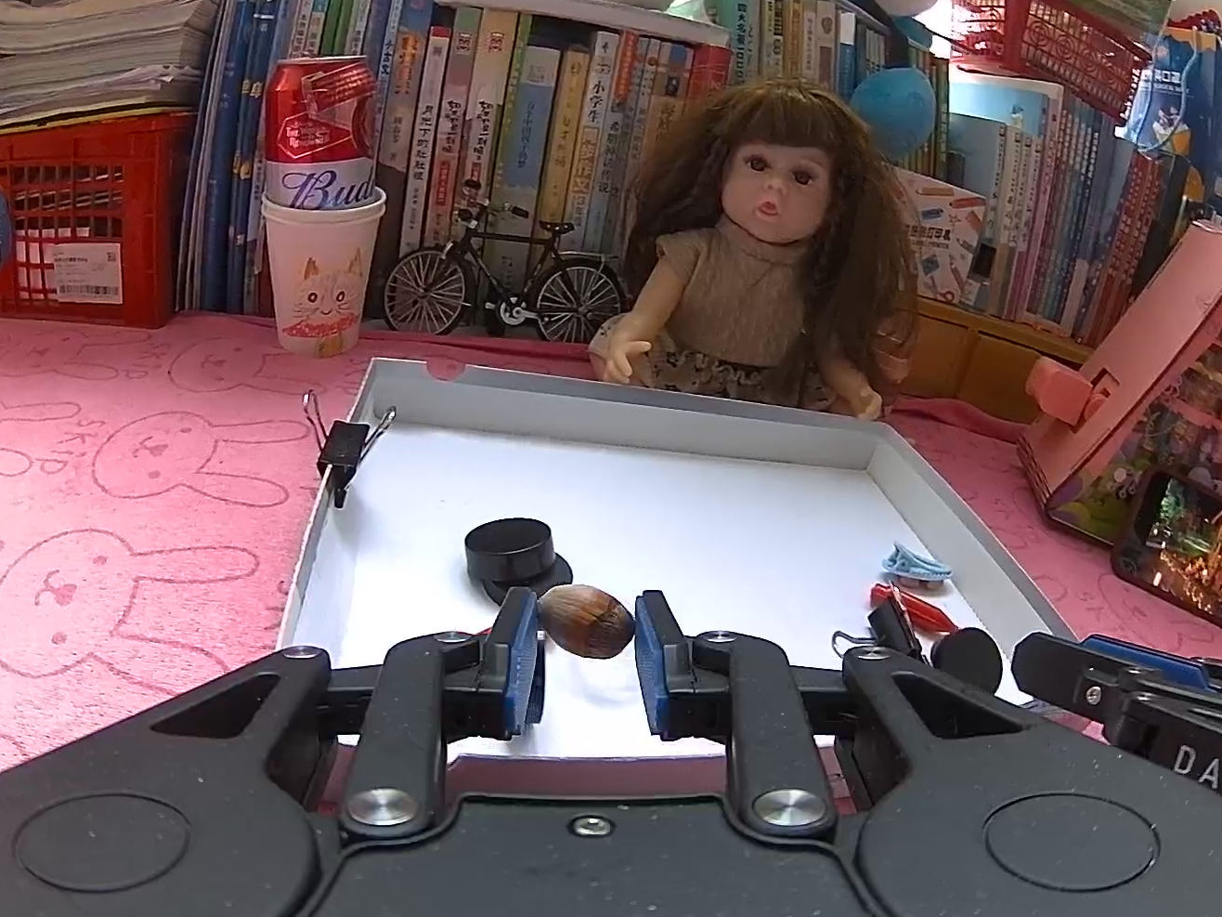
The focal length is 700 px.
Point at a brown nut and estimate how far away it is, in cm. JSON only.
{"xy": [587, 618], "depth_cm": 15.3}
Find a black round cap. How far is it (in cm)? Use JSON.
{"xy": [510, 551], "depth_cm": 25.0}
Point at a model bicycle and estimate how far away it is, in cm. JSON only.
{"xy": [503, 281], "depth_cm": 48.7}
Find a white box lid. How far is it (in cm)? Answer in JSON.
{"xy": [689, 421], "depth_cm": 37.7}
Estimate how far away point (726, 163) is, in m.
0.391
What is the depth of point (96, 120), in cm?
32.6
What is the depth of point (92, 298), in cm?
38.9
